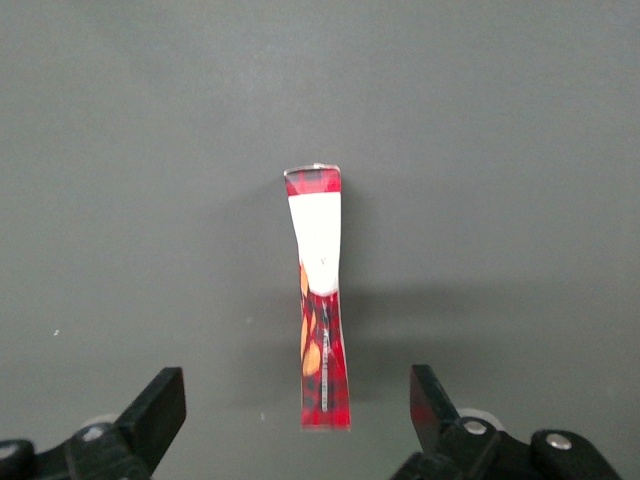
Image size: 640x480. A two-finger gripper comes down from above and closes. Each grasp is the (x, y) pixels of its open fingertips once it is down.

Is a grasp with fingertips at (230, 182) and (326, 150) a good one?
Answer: No

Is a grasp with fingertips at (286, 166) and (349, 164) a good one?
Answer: No

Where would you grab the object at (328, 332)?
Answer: [[290, 298], [352, 295]]

